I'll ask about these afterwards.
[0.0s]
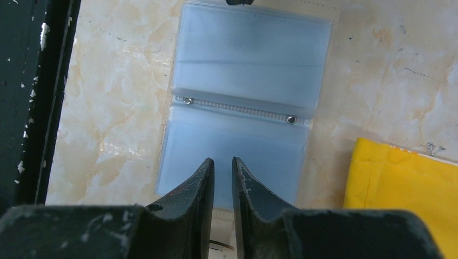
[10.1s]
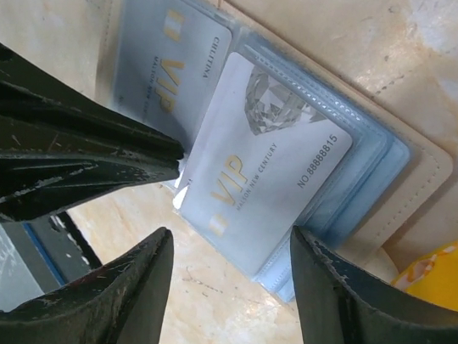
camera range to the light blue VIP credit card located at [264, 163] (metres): 0.142
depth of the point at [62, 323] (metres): 0.055
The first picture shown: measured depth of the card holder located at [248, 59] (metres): 0.152
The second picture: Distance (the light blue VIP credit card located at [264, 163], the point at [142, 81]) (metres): 0.073
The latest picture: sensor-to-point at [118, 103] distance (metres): 0.190
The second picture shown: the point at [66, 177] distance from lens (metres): 0.155
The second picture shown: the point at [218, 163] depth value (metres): 0.157
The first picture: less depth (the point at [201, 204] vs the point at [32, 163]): point at [201, 204]
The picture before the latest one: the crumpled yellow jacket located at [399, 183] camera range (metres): 0.163
